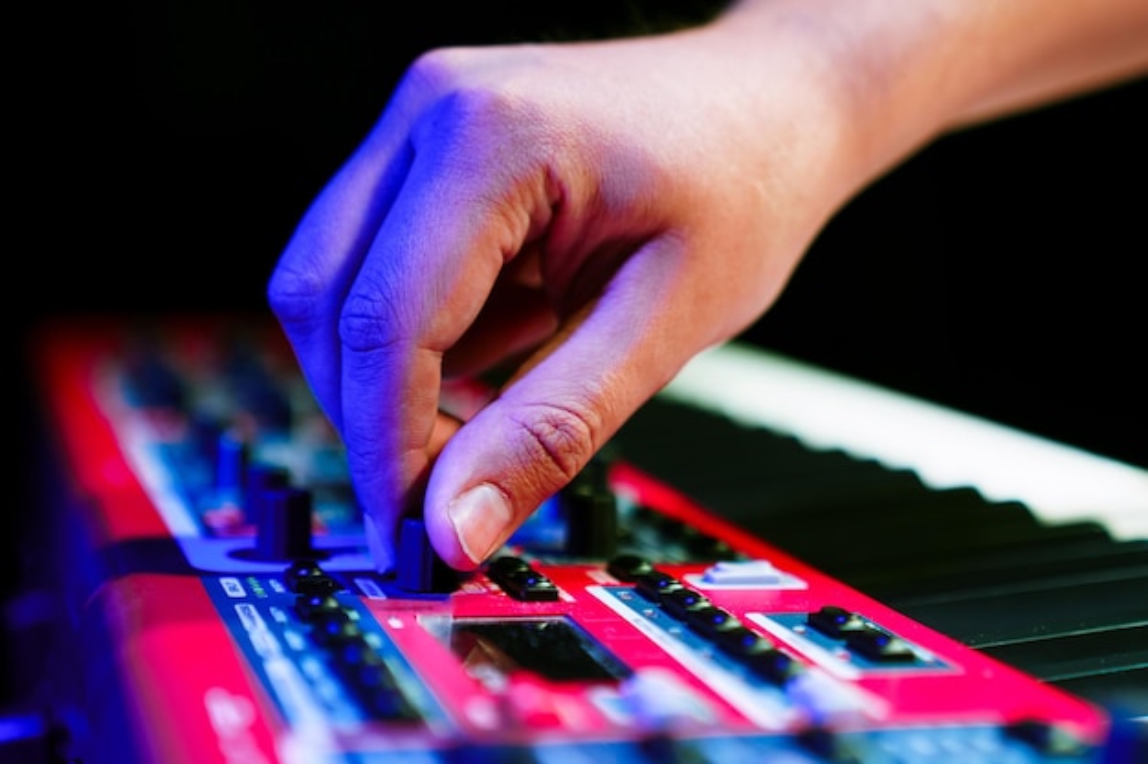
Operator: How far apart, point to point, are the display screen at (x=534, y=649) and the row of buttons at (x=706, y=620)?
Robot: about 3.8 centimeters
